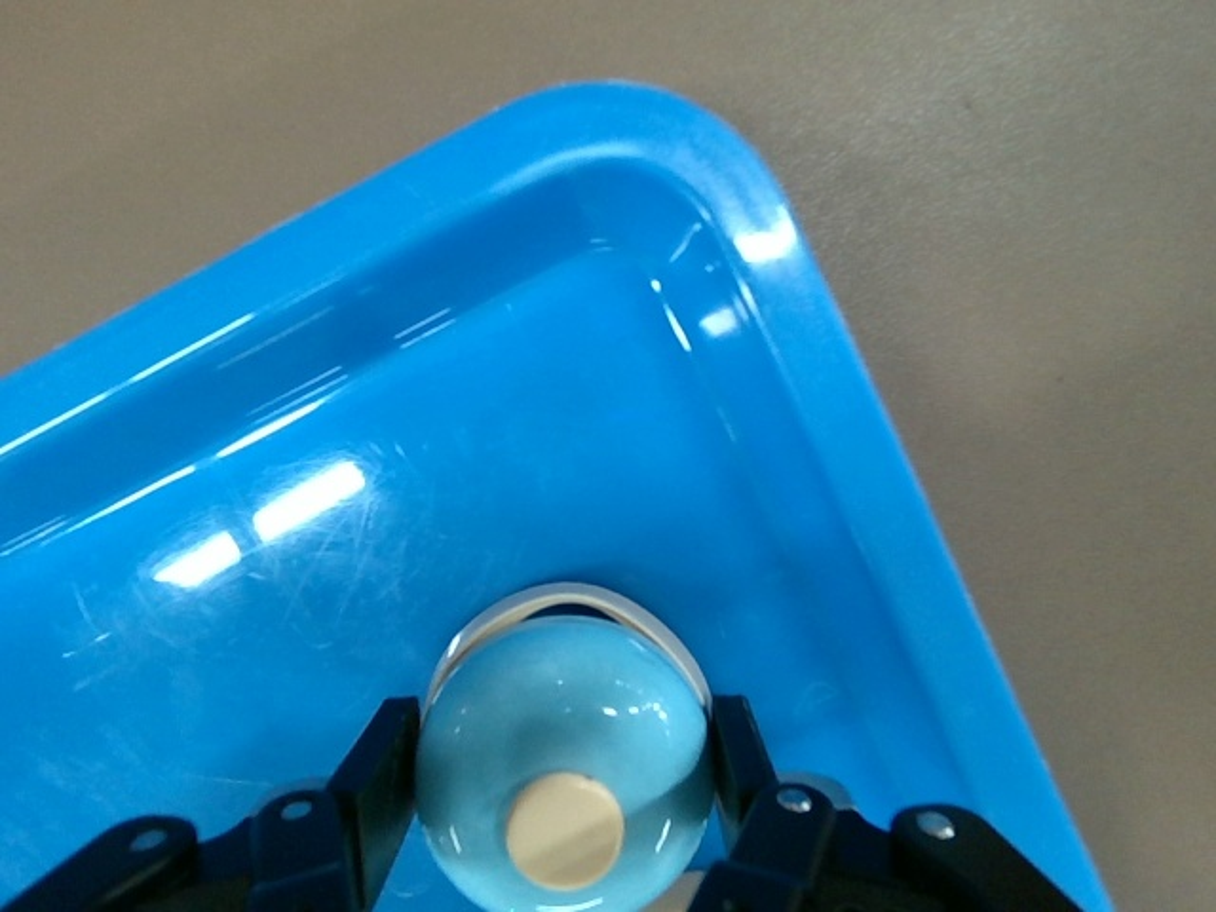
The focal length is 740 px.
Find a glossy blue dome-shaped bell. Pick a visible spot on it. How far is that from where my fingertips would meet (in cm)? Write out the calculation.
Where the fingertips would meet: at (564, 726), depth ≈ 16.4 cm
Glossy blue dome-shaped bell: at (567, 779), depth ≈ 11.8 cm
Ahead = object depth - fingertip depth = 11.8 - 16.4 = -4.6 cm
Right of the fingertips ≈ 0.3 cm
Down from the fingertips ≈ -0.8 cm
Distance = sqrt(ahead^2 + right^2 + down^2) = sqrt((-4.6)^2 + 0.3^2 + (-0.8)^2) = 4.7 cm
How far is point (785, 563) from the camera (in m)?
0.159
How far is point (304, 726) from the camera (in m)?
0.172
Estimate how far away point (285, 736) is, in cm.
17.3
